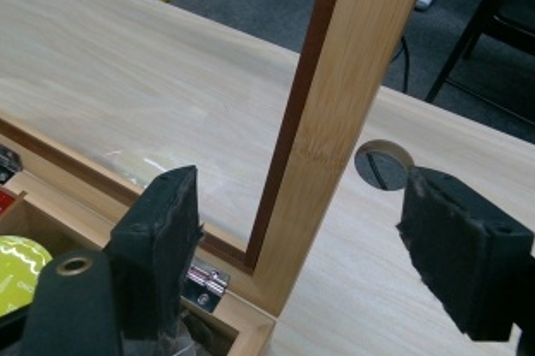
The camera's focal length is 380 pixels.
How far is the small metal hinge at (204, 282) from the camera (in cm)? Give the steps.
True size ~ 1.8 cm
Edge pixels: (193, 303), (212, 269)
Size in the image = sqrt((212 - 193)**2 + (303 - 269)**2) = 39 px
Distance from the camera = focal length * true size / size in the image = 380 * 1.8 / 39 = 17.5 cm
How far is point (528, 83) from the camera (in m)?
1.255
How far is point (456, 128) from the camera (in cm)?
33.1
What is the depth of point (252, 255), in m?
0.161
